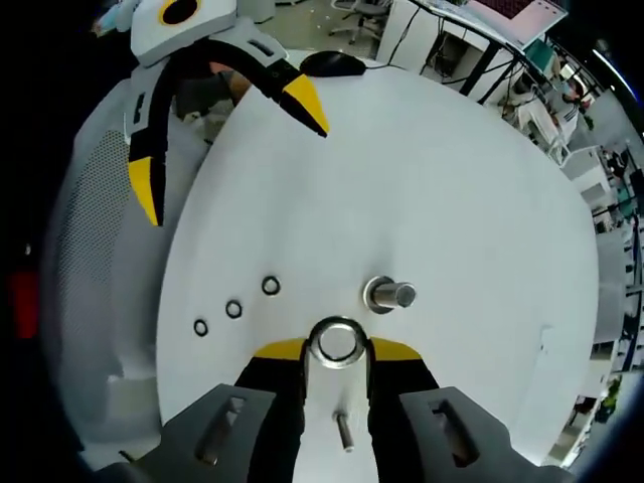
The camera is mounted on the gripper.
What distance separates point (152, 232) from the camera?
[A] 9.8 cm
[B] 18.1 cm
B

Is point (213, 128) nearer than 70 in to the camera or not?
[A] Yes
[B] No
A

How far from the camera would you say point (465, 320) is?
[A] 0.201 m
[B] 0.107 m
A

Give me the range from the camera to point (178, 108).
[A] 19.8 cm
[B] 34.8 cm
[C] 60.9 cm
C

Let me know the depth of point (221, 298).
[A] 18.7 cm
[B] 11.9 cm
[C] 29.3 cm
A

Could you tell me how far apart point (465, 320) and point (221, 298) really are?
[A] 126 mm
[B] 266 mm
B

